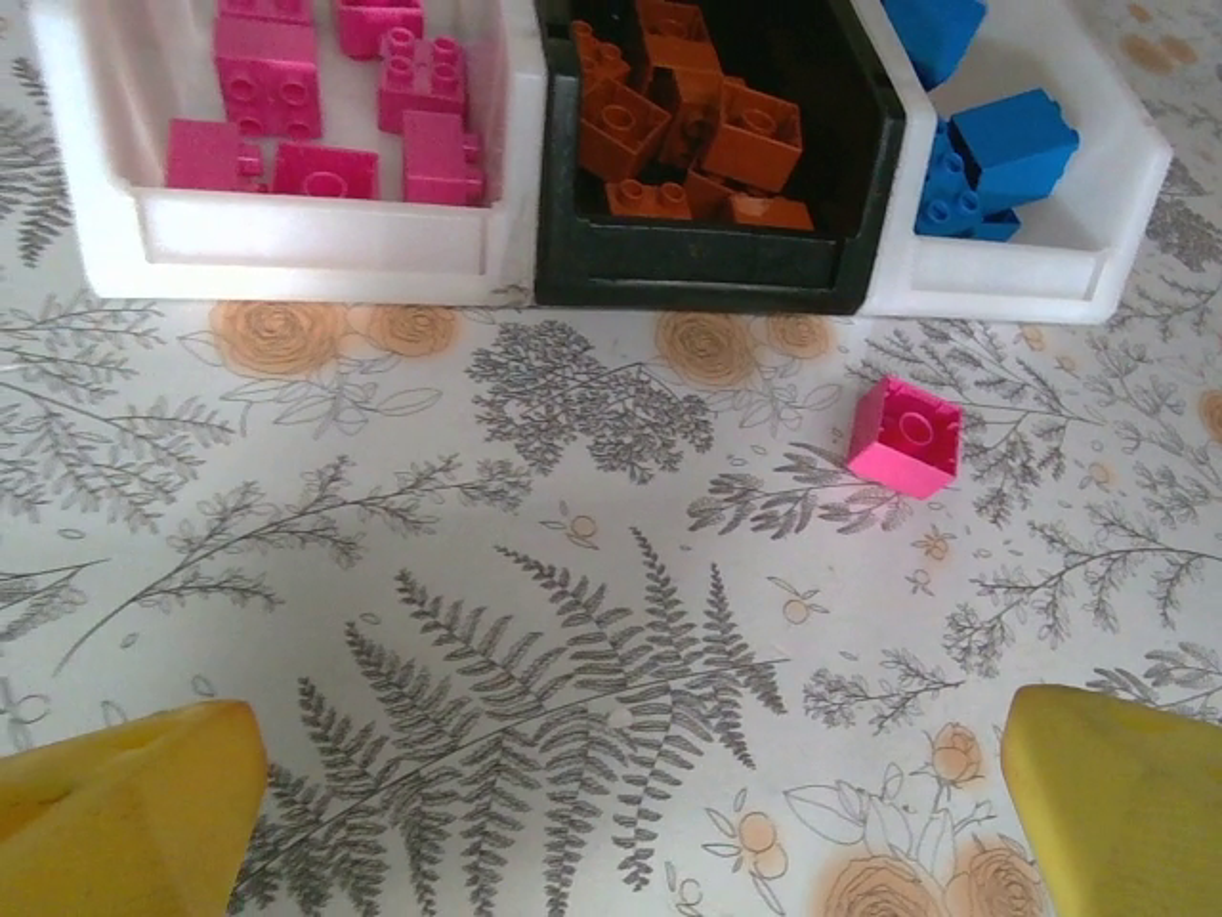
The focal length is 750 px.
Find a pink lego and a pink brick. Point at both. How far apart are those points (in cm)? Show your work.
Pink lego: at (905, 430), depth ≈ 26.2 cm
Pink brick: at (422, 77), depth ≈ 27.4 cm
Difference across the image ≈ 21.8 cm
Depth difference = 27.4 − 26.2 = 1.2 cm
Total distance = √(difference across the image² + depth difference²) = √(21.8² + 1.2²) = 21.8 cm
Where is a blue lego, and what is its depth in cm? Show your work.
Pixel: (1016, 144)
Edge pixels: (966, 167), (1073, 131)
Size in the image = √((1073 − 966)² + (167 − 131)²) = 113 px
Real size ≈ 4.4 cm
Distance from the camera = focal length × real size / size in the image = 750 × 4.4 / 113 = 29.2 cm
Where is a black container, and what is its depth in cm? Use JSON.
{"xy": [804, 52], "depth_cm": 28.1}
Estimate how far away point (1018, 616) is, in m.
0.260
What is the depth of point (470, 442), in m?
0.236
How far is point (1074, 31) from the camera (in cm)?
30.7
